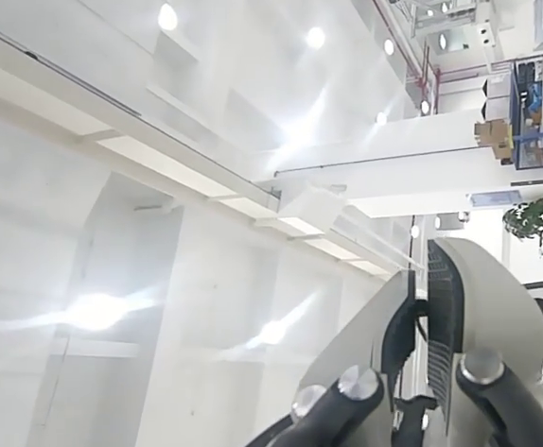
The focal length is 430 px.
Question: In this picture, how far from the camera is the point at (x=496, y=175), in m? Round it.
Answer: 4.89

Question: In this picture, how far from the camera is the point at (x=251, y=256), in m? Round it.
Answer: 5.48

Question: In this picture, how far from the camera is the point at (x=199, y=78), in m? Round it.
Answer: 4.89

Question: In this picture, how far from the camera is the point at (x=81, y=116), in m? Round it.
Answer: 3.98

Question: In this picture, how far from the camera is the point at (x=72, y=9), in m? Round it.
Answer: 3.96

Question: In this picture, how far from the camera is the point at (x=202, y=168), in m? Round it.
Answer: 4.63

